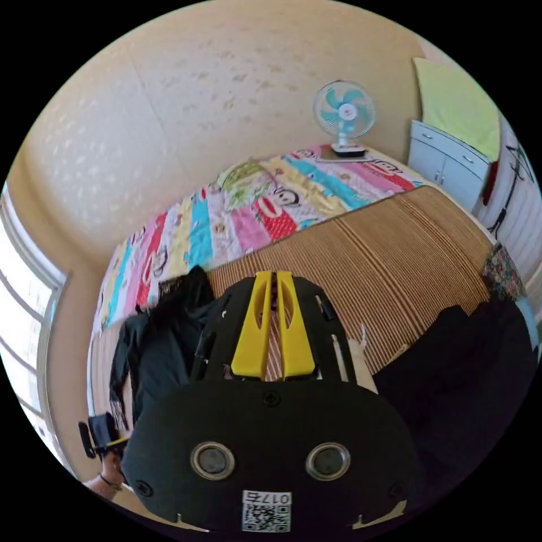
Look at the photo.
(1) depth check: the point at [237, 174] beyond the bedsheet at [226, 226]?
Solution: yes
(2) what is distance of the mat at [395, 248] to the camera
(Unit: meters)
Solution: 0.457 m
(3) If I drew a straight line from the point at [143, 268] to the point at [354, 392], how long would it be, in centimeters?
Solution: 114.7 cm
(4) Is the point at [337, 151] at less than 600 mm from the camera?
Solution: no
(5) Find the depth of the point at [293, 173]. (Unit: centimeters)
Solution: 87.5 cm
